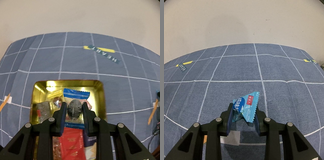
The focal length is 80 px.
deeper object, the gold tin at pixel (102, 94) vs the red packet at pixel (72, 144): The gold tin
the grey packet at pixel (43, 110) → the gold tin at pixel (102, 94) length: 15 cm
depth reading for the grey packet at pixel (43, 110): 17 cm
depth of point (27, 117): 18 cm
